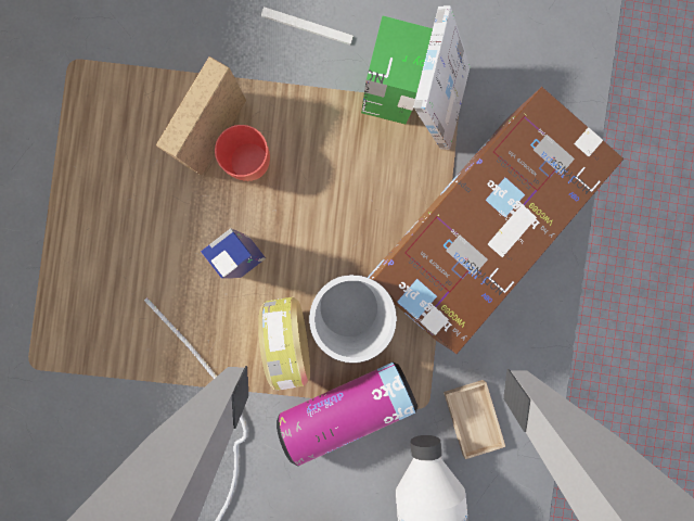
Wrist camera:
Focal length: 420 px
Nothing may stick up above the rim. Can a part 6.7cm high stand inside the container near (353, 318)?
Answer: Yep
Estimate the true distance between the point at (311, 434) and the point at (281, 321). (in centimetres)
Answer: 11.4
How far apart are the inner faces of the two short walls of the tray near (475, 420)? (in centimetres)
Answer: 6.6
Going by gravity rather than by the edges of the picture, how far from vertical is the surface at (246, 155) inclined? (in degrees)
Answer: 90
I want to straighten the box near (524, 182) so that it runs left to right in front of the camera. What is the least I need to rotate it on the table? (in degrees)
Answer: 49
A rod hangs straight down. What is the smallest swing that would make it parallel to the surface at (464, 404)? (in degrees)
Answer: 90
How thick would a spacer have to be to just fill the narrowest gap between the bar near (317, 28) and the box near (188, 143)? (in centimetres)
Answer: 9.0
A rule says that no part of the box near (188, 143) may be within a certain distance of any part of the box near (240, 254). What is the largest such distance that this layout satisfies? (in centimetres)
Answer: 8.2
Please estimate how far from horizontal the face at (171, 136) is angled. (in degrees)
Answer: 0
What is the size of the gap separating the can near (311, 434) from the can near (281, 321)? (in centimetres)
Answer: 2.1
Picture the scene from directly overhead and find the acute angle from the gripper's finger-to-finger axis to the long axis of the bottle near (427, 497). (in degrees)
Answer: 84
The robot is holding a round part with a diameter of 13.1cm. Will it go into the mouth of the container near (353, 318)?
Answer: Nope
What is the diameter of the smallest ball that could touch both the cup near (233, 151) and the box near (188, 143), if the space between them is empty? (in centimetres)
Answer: 1.2
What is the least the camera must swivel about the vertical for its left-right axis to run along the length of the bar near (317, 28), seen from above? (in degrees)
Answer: 17
